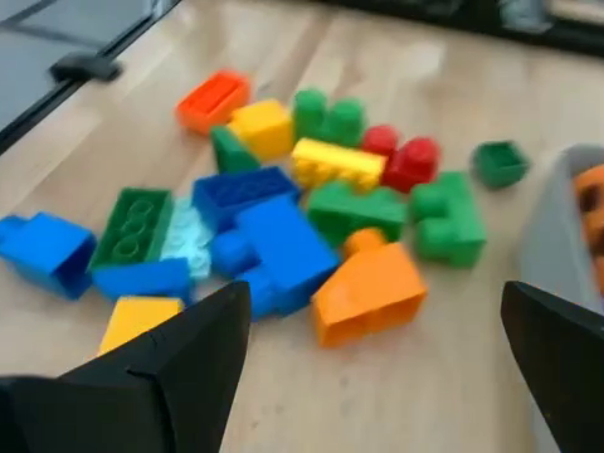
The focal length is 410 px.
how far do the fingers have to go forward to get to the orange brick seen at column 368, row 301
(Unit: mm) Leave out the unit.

95

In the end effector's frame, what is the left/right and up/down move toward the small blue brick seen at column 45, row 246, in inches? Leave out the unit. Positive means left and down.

6.9, 1.2

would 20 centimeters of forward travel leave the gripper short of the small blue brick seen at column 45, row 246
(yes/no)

no

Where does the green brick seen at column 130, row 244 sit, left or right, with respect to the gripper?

left

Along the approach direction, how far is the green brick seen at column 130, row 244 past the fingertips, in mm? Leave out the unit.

126

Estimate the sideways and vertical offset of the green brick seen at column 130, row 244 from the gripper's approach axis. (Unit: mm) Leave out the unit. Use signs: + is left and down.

137, 38

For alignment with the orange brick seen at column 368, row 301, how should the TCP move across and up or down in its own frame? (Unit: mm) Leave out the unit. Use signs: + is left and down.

-4, 57

